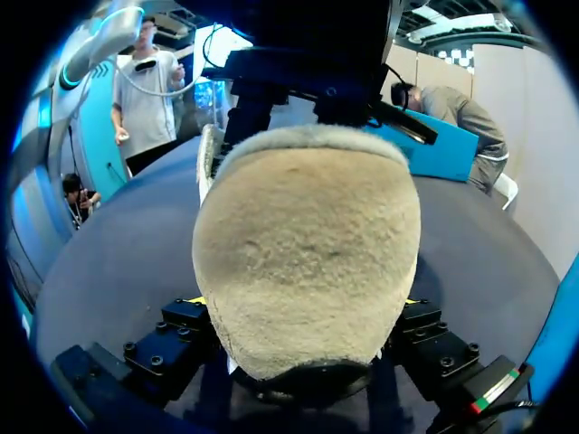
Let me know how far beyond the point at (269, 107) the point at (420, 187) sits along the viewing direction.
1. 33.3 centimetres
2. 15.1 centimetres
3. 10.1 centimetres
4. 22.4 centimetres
4
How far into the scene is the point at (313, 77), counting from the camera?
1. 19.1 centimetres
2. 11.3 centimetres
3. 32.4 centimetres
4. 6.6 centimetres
4
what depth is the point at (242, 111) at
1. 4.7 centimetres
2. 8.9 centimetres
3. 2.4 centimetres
2
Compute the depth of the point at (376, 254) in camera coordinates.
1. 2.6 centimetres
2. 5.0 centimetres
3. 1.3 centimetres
2
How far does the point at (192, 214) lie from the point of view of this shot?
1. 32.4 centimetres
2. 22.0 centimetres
2
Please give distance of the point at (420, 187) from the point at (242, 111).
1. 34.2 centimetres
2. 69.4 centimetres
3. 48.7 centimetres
1
